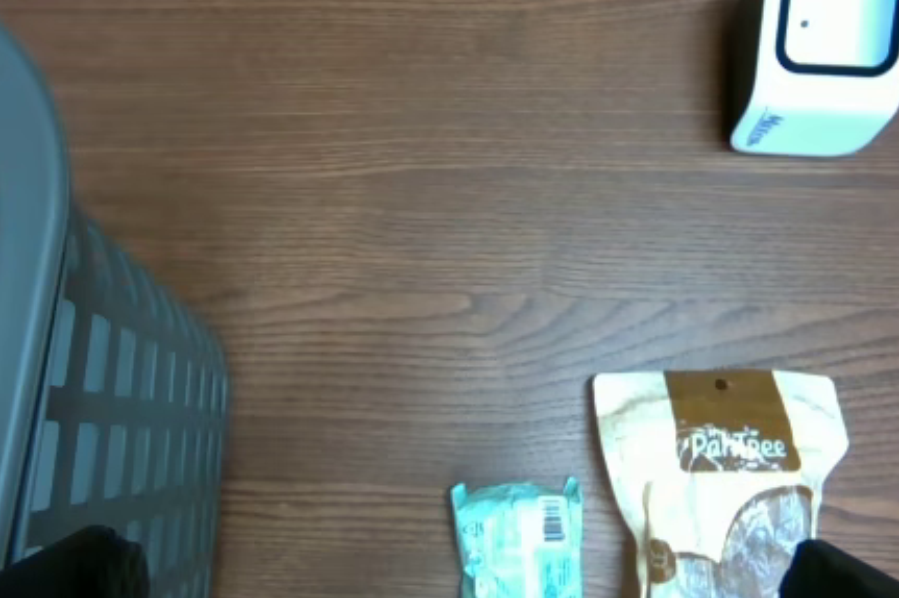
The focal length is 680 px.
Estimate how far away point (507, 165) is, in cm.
45.6
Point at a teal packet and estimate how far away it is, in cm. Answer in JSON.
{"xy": [518, 521], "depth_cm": 39.3}
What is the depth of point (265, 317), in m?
0.44
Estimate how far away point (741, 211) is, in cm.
44.8
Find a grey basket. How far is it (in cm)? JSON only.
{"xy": [7, 376], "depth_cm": 15.2}
